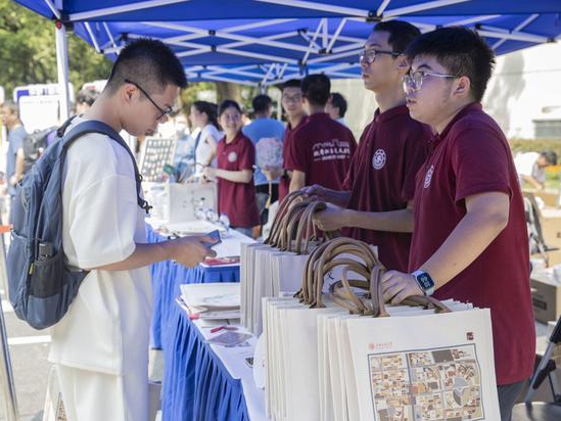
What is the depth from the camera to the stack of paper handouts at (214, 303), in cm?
273.8
